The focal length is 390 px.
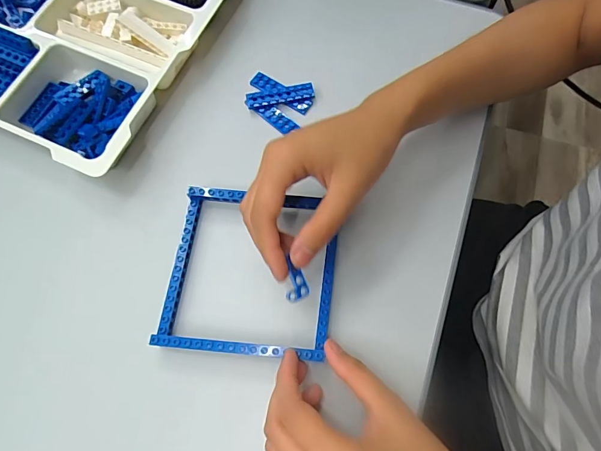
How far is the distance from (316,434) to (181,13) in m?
0.380

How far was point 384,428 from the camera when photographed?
9.36 inches

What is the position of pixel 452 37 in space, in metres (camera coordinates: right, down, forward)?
(0.173, -0.213, 0.438)

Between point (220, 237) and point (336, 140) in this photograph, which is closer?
point (336, 140)

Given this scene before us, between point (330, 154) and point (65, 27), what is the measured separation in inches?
12.23

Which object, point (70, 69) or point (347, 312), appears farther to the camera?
point (70, 69)

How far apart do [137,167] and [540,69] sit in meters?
0.370

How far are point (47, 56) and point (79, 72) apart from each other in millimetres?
27

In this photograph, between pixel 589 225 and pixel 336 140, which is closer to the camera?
pixel 336 140

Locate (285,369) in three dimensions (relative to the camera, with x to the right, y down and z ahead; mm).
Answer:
(-9, 93, 254)

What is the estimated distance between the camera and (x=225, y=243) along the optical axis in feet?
1.089

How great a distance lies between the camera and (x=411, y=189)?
0.342 meters

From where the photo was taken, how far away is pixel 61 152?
1.083 ft

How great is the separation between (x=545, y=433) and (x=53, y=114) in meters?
0.507

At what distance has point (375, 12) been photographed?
44.0cm

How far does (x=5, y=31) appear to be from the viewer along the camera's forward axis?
0.368 meters

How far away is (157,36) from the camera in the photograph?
0.386m

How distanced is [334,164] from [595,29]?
266mm

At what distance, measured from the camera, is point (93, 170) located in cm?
32.6

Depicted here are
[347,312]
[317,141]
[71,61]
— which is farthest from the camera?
[71,61]

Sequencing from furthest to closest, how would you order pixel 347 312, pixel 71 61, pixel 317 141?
pixel 71 61 → pixel 347 312 → pixel 317 141

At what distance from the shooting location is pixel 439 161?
0.339m

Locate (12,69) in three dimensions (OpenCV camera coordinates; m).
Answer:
(-0.261, -0.142, 0.369)
